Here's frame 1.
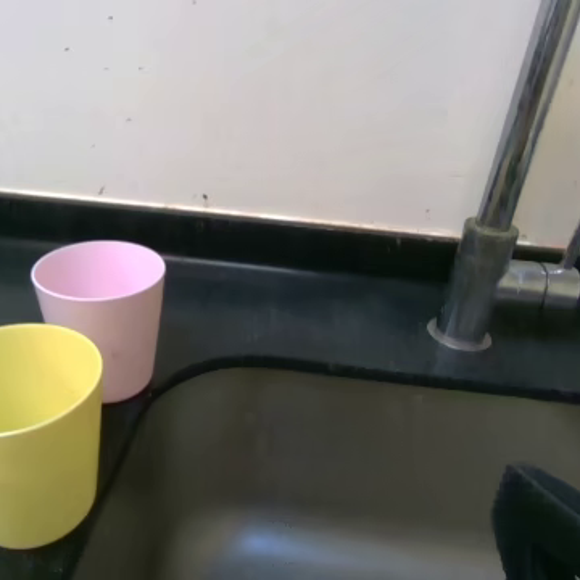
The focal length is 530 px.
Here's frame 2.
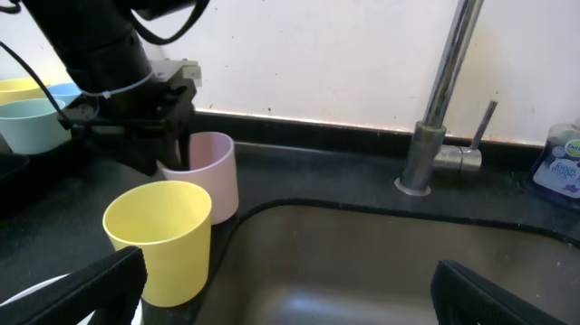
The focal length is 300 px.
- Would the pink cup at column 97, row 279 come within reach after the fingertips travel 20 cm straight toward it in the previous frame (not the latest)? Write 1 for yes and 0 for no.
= 0
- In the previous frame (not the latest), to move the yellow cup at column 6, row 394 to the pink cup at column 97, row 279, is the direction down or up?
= up
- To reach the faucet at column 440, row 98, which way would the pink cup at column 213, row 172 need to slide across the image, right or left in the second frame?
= right
